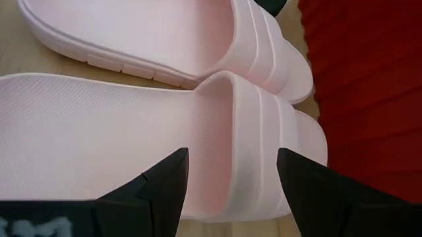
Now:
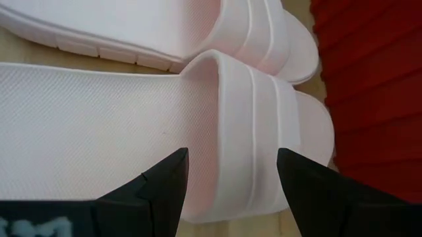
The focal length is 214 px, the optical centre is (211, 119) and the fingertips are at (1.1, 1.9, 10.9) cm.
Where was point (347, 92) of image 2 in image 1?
[339, 112]
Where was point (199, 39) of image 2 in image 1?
[213, 61]
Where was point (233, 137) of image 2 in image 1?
[243, 146]
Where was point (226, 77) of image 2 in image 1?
[239, 94]
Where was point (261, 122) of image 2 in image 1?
[266, 134]
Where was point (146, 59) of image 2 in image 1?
[162, 76]
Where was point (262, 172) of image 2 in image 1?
[268, 177]
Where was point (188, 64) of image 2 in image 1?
[203, 82]
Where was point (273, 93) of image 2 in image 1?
[277, 110]
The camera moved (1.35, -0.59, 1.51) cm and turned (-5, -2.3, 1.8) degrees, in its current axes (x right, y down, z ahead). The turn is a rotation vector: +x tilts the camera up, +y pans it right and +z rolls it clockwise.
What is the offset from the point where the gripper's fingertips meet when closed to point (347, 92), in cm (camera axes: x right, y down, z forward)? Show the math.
Match in image 1: (339, 112)
Lens distortion: small
Corrected for the turn = (339, 112) rotated by (5, 2.3, -1.8) degrees = (351, 88)
Shift in x = 351 - 347 = 4 px, too small to triangulate
Depth ≈ 20.6 cm
Right of the camera ≈ 13.3 cm
Down from the camera ≈ -2.6 cm
Offset = (right, down, depth) - fingertips = (13.3, -2.6, 20.6) - (1.1, 1.9, 10.9) = (12.2, -4.5, 9.7) cm
Would closing now pinch that exact spot? no
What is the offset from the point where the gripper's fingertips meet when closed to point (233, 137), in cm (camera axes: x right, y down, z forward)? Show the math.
Match in image 1: (243, 146)
Lens distortion: small
Corrected for the turn = (243, 146) rotated by (5, 2.3, -1.8) degrees = (252, 126)
Shift in x = 252 - 233 = 19 px
Pixels from centre = 252 - 211 = 41 px
Depth = (focal length * move right - pixels from centre * move ahead) / shift = (214 * 1.35 - 41 * 1.51) / 19 = (288.9 - 61.91) / 19 = 226.99 / 19 = 11.9 cm
Right of the camera = (x - centre x) * depth / focal length = (233 - 211) * 11.9 / 214 = 1.2 cm
Down from the camera = (y - centre y) * depth / focal length = (137 - 119) * 11.9 / 214 = 1.0 cm
Offset = (right, down, depth) - fingertips = (1.2, 1.0, 11.9) - (1.1, 1.9, 10.9) = (0.1, -0.9, 1.0) cm
Would closing now pinch that exact spot? maybe
